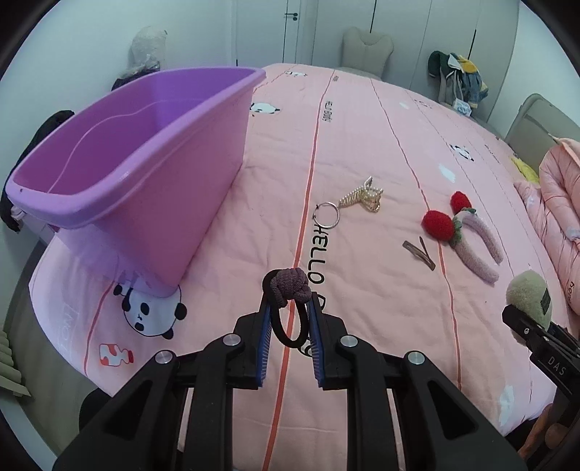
Q1. How far from the camera would you say the spot at (183, 304) is?
(A) 38 cm
(B) 23 cm
A1. B

Q2. Does the camera see the spot at (427, 302) at a greater distance than the spot at (289, 298)?
(A) Yes
(B) No
A2. A

Q3. I need the actual distance from the spot at (183, 304) to the spot at (289, 298), not the on-screen one.
(A) 17 cm
(B) 69 cm
(C) 9 cm
(D) 35 cm
A3. A

Q4. Which is closer to where the photo was taken from, the spot at (156, 194) or the spot at (326, 310)?
(A) the spot at (156, 194)
(B) the spot at (326, 310)
A4. A

Q5. How far back from the lens is the spot at (107, 290)?
(A) 38 cm
(B) 22 cm
A5. B

